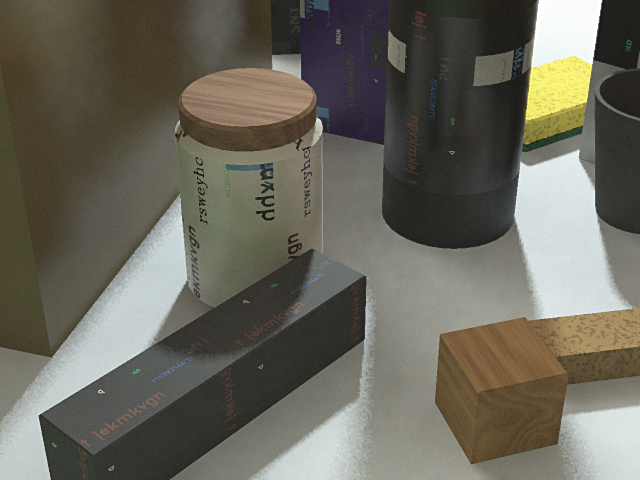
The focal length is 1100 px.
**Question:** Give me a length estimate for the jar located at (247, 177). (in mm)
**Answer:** 120

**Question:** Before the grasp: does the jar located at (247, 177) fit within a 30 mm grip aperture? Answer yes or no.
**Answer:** no

